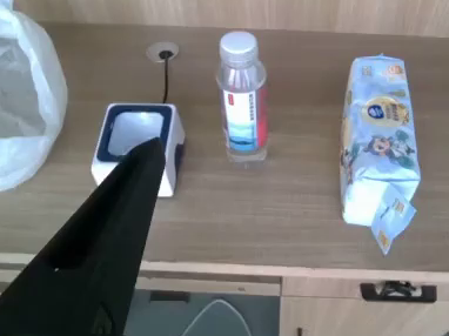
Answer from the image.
* **the bottle width:** 0.052m
* **the pack camera depth:** 0.483m
